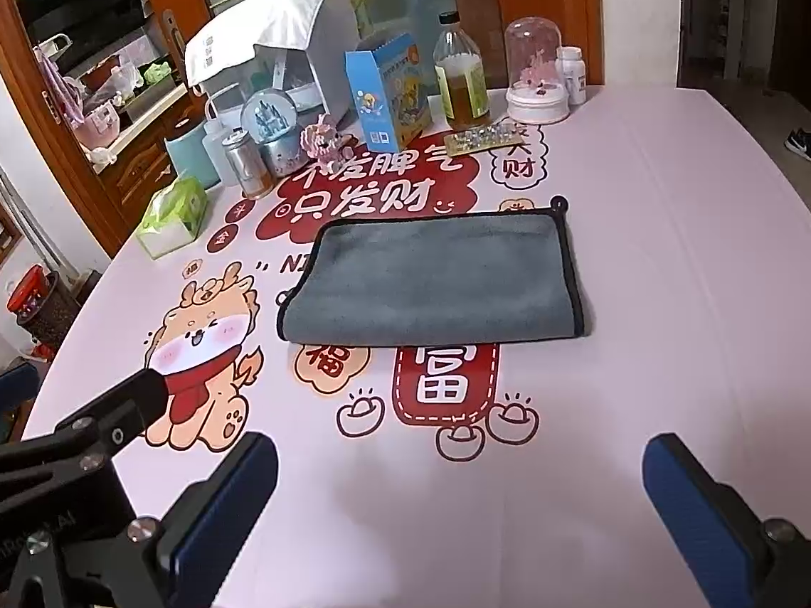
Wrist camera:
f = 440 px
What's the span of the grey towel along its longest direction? around 11.9 in
